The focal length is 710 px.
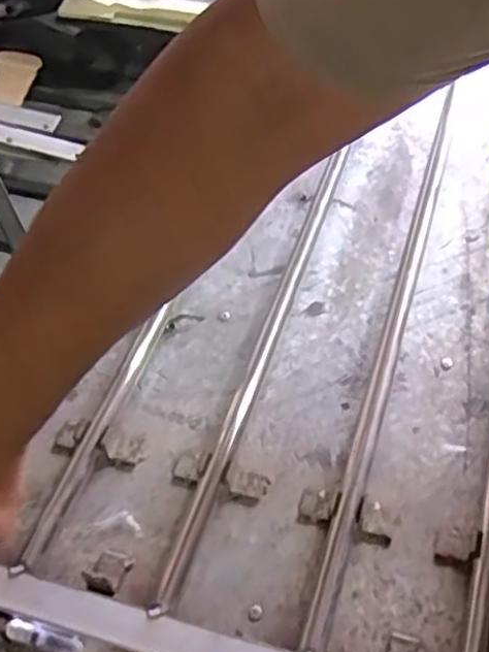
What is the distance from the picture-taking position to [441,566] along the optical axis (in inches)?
19.64

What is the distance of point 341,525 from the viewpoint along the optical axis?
1.661ft

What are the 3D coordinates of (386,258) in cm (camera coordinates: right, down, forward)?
(13.6, -6.5, 66.3)

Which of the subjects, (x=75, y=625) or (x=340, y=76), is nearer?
(x=340, y=76)

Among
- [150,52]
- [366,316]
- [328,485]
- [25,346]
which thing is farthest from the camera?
[150,52]

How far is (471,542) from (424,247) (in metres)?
0.272

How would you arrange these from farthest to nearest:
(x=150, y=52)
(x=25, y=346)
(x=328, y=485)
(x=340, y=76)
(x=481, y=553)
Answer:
1. (x=150, y=52)
2. (x=328, y=485)
3. (x=481, y=553)
4. (x=25, y=346)
5. (x=340, y=76)

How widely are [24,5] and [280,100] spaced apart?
682 millimetres

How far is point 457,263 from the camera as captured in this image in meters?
0.654

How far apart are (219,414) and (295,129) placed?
0.983 feet

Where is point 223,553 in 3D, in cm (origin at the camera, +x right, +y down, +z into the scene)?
(-1.2, 15.7, 52.2)

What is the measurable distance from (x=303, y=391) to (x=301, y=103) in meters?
0.303

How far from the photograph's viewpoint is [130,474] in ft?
1.857

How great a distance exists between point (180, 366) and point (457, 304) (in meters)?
0.249

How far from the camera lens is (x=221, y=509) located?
54.1cm

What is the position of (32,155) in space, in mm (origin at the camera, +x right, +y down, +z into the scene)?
(-218, -179, 752)

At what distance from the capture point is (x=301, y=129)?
13.57 inches

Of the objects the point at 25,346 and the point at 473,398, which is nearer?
the point at 25,346

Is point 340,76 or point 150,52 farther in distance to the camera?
point 150,52

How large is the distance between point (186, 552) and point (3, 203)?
29.5 cm

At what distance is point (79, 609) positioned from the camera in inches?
19.36

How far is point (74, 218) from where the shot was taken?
1.224 feet

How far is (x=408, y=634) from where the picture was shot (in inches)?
18.89
